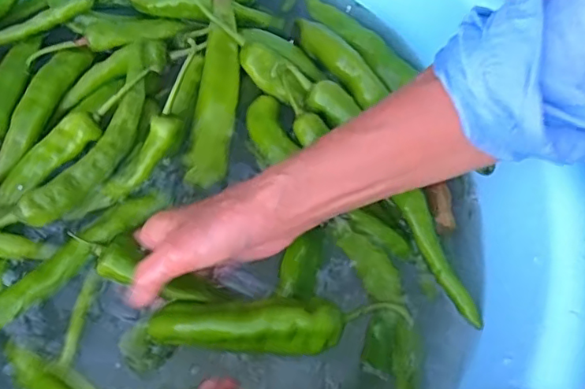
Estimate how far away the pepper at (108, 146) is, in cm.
42.3
